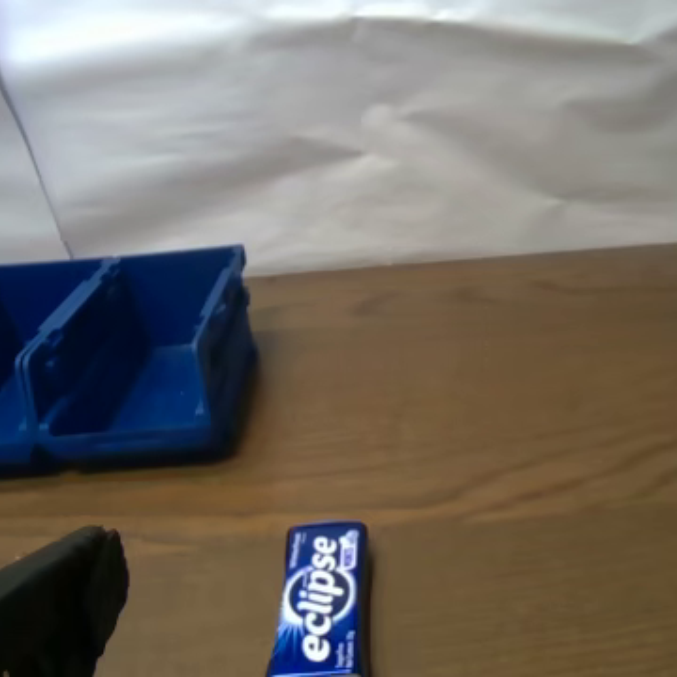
- How much up or down, in tool terms, separates the jaws' aim from the blue pack at pixel column 328, row 576?
- Down by 13.6 cm.
- gripper pushed 24 cm where it points... still short of the blue pack at pixel column 328, row 576?
- Nope.
- Does reaching the blue pack at pixel column 328, row 576 mean moving the hand left or right?
- Left.
